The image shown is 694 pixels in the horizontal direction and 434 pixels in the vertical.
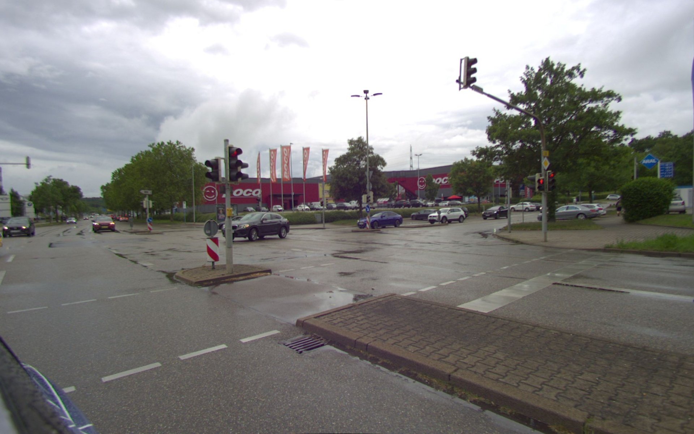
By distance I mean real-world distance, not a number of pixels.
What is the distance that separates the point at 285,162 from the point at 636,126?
32257mm

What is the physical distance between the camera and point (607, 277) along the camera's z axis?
7.35 m

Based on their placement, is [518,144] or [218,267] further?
[518,144]

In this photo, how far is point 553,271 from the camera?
323 inches

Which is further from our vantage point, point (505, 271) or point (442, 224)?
point (442, 224)

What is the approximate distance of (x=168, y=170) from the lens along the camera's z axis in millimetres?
61746

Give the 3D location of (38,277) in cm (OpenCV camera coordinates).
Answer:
(-761, 152, 906)

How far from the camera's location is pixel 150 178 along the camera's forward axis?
6219cm

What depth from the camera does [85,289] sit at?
7444 mm

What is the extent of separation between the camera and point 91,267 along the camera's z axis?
1102cm

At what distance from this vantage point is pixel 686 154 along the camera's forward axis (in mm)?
51018

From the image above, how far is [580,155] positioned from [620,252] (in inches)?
545

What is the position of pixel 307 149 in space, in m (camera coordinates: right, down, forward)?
(-4.12, -7.76, 43.57)

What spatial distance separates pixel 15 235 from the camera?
31.0 m

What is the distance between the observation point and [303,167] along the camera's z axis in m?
44.5

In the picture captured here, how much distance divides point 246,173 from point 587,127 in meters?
21.8

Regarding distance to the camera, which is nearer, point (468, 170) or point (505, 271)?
point (505, 271)

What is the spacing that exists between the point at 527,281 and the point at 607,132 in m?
19.0

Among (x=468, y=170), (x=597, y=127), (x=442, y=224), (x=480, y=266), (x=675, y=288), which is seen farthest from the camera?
(x=468, y=170)

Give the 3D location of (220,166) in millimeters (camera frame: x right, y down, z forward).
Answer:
(-2901, -1153, 8643)

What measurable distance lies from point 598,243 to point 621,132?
1075 centimetres

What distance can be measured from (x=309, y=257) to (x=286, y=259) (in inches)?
29.4

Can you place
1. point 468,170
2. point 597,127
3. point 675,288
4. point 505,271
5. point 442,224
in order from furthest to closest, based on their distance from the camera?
point 468,170, point 442,224, point 597,127, point 505,271, point 675,288
